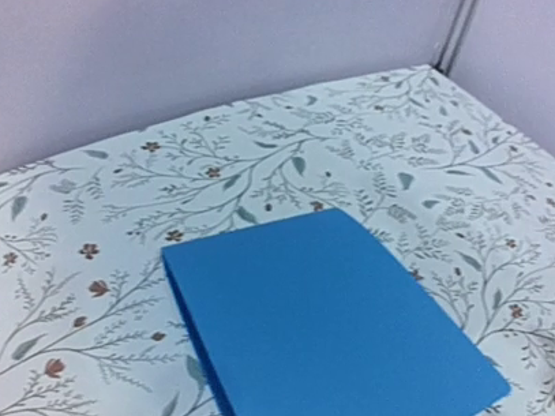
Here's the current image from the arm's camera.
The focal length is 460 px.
Calculate the distance from the spot at (315, 356) to the spot at (503, 257).
Options: 0.185 m | 0.269 m
0.269 m

Check the photo: how much farther is the spot at (135, 176) than the spot at (315, 356)?
Options: 0.080 m | 0.164 m
0.164 m

Does the gap between the lens and the spot at (122, 44) exceed 0.9 m?
Options: Yes | No
No

Taking depth into account, what's the distance between the spot at (145, 295) and the spot at (475, 381)?
Options: 0.245 m | 0.104 m | 0.160 m | 0.068 m
0.245 m

Tell me the distance from the viewpoint to the spot at (145, 295).
Options: 0.186 m | 0.345 m | 0.101 m | 0.638 m
0.345 m

Work out how far the spot at (475, 381) is from the camera's viewpoint.
Options: 0.430 m | 0.151 m | 0.255 m
0.255 m

Of the spot at (503, 257) and the spot at (402, 14), which sits deeper in the scene?
Options: the spot at (402, 14) | the spot at (503, 257)
the spot at (402, 14)

